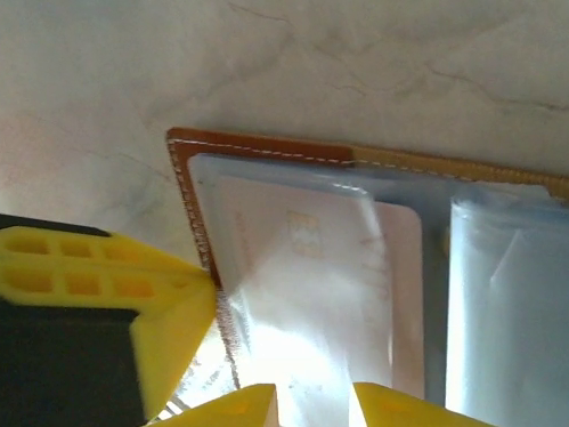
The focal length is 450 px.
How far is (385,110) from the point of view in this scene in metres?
0.084

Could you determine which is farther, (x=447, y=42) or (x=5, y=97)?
(x=5, y=97)

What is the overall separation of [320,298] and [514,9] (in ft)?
0.244

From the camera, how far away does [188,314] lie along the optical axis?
0.411ft

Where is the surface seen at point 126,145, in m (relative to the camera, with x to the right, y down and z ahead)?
(-0.053, -0.022, 0.153)

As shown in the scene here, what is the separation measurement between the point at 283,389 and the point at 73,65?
4.97 inches

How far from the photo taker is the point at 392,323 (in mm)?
101

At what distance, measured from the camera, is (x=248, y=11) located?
95 millimetres

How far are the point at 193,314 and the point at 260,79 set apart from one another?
67 mm

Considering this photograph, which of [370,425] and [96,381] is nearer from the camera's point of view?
[370,425]

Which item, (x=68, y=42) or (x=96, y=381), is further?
(x=68, y=42)

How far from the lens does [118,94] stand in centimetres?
14.2

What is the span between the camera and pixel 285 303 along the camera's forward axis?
0.122m

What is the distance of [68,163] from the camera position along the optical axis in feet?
0.624

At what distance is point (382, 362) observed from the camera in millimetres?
109

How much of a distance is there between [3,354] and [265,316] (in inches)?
2.55

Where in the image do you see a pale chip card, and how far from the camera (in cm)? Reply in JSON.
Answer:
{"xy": [311, 271], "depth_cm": 11.0}

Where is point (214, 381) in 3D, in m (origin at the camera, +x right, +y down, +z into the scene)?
(-0.030, 0.073, 0.192)
